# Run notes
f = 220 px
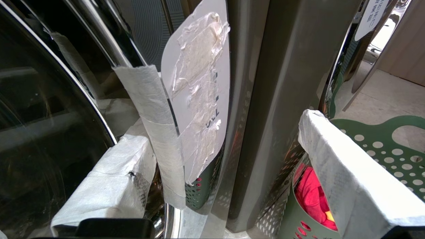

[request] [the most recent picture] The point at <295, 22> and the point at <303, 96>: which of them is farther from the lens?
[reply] the point at <303, 96>
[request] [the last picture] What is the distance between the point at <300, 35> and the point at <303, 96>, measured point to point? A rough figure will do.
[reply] 9 cm
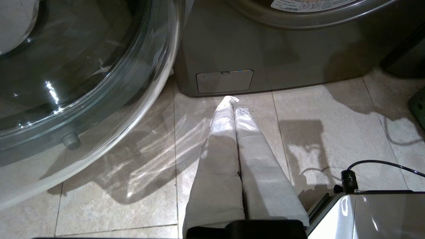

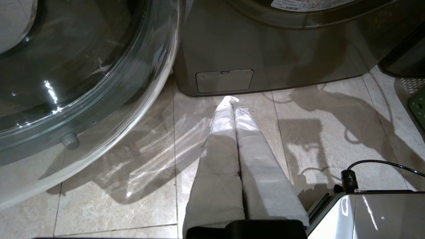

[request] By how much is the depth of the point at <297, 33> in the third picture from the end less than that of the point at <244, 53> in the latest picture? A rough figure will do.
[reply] 35 cm
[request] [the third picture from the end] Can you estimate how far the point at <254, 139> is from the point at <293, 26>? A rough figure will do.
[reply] 14 cm
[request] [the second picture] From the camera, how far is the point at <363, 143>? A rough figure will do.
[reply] 66 cm
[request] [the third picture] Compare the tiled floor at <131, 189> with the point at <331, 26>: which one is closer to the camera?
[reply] the point at <331, 26>
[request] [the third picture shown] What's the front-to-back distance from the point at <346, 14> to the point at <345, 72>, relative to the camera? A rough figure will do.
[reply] 22 cm
